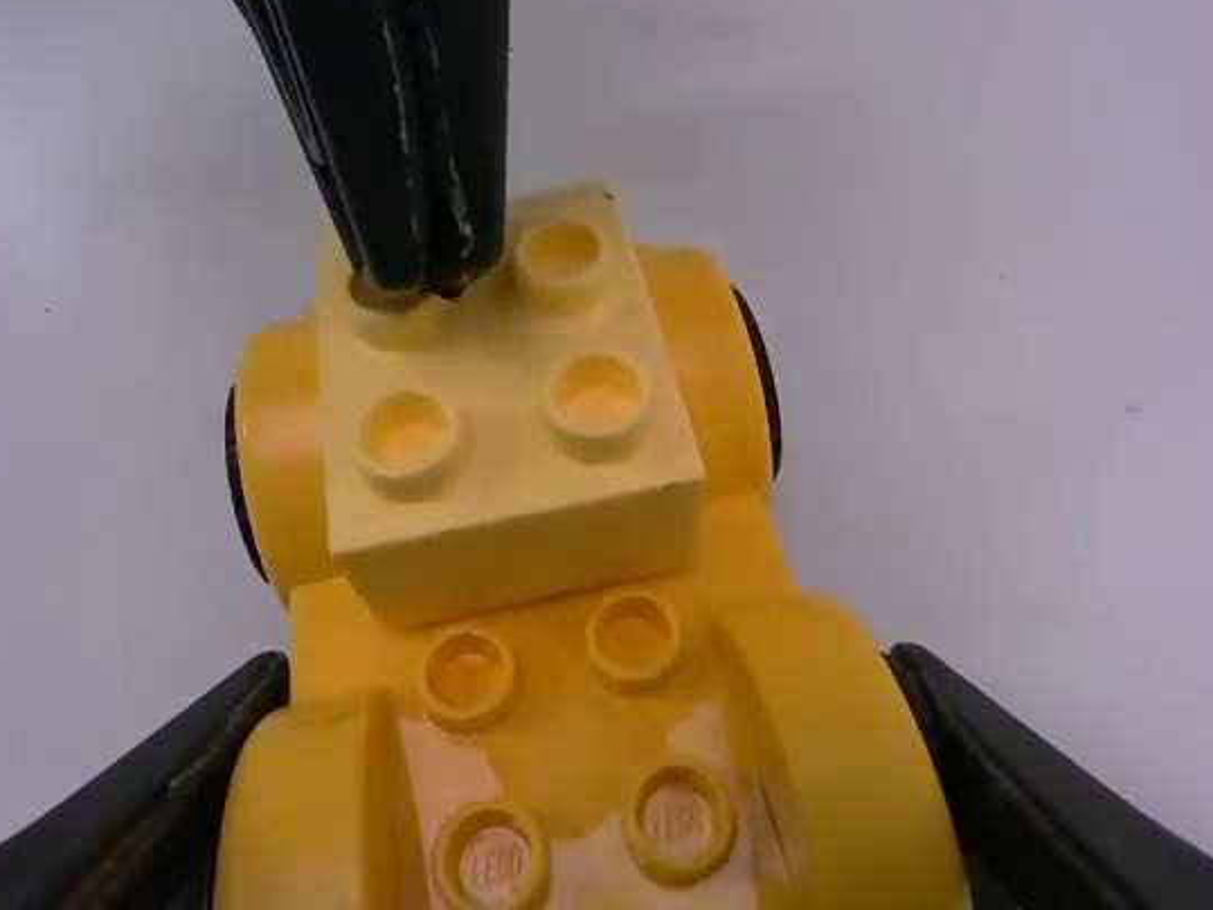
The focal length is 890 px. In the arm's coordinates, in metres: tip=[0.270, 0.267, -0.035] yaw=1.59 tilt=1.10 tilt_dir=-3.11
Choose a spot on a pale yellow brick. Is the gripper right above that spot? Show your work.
Pale yellow brick: pixel (500, 420)
Where the gripper would land: (594, 703)
Offset right in the image ≈ -0.007 m
Offset up in the image ≈ 0.016 m
Image right, in the arm's axes = (cos(yaw), sin(yaw)) = (cos(1.59), sin(1.59)) = (-0.019, 1.000)
Image up, in the arm's axes = (-sin(yaw), cos(yaw)) = (-1.000, -0.019)
Move = offset right × image right + offset up × image up = -0.007 × (-0.019, 1.000) + 0.016 × (-1.000, -0.019) = (-0.016, -0.007) m
New position = tip + move = (0.270, 0.267) + (-0.016, -0.007) = (0.254, 0.260) m
Length of the move = √((-0.016)² + (-0.007)²) = 0.017 m
Lined up (within 0.02 m)? 0.017 < 0.02, so yes
